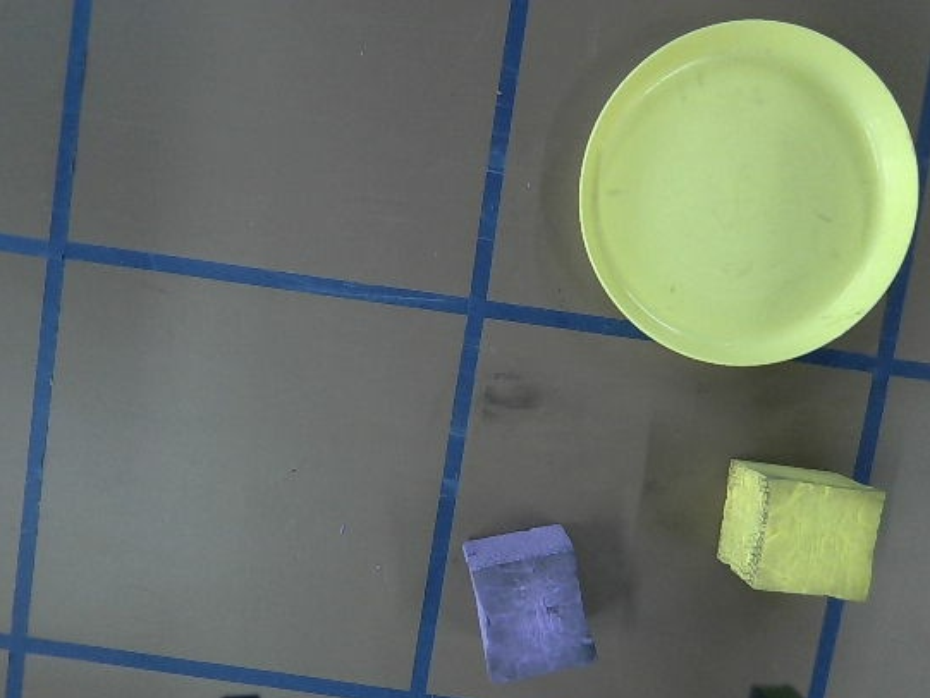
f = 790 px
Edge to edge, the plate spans 18 centimeters.
